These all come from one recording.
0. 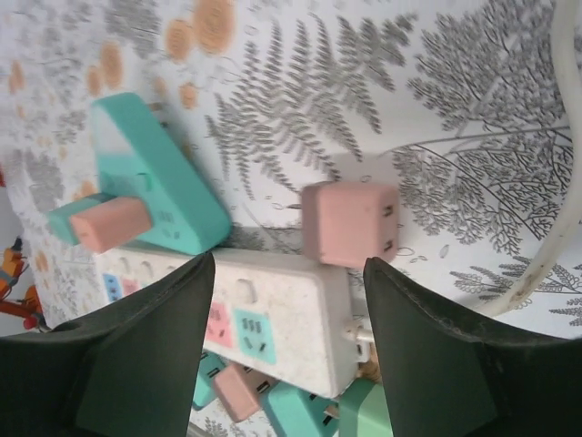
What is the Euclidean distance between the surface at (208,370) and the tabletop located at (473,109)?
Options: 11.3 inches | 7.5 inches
11.3 inches
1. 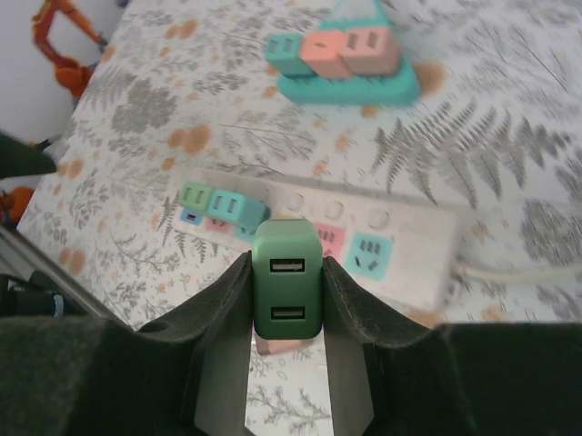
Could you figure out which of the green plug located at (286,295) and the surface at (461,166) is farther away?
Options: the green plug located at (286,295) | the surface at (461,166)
the surface at (461,166)
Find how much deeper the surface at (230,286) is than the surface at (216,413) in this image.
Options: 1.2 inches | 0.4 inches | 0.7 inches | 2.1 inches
1.2 inches
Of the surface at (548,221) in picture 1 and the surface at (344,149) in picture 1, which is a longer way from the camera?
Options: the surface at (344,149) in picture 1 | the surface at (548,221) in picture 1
the surface at (344,149) in picture 1
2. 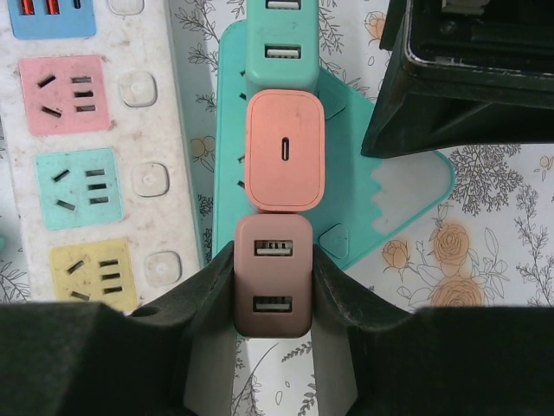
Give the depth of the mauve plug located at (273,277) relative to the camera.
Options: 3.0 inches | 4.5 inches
4.5 inches
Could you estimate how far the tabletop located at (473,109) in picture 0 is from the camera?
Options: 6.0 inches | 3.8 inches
6.0 inches
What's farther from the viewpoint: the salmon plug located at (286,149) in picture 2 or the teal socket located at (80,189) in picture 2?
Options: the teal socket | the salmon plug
the teal socket
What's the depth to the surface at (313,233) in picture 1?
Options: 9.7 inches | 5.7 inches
5.7 inches
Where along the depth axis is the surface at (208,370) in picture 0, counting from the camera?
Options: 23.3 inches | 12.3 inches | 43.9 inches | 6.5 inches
12.3 inches
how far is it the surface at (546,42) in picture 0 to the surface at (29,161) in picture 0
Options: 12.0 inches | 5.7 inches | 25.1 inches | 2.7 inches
25.1 inches
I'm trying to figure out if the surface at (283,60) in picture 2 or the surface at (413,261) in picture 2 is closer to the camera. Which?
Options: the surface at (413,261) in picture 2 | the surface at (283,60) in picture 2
the surface at (283,60) in picture 2
